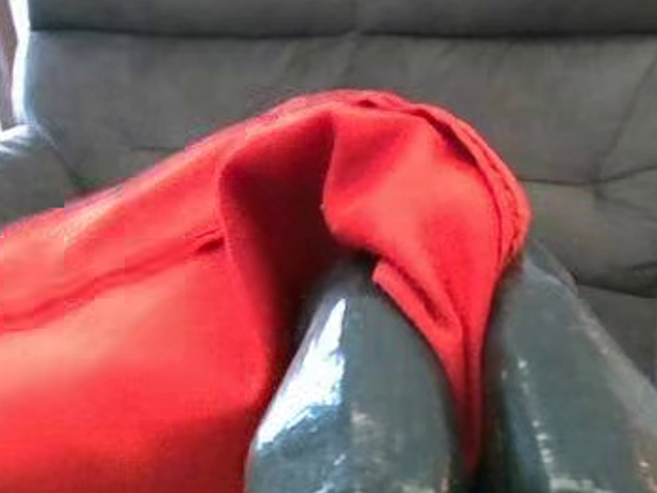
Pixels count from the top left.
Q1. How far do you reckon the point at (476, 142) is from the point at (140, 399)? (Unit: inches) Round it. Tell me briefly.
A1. The estimated distance from the point at (140, 399) to the point at (476, 142) is 2 inches.

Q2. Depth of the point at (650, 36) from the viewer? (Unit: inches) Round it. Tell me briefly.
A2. Relative to the camera, the point at (650, 36) sits at a depth of 36 inches.

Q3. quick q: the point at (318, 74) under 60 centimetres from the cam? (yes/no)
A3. no

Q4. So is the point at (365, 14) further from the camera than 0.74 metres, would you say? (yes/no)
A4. yes

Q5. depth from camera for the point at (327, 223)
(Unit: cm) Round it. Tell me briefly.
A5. Along the camera's viewing axis, the point at (327, 223) is 8 centimetres out.

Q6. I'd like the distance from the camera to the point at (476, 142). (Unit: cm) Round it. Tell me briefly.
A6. The range from the camera to the point at (476, 142) is 8 centimetres.

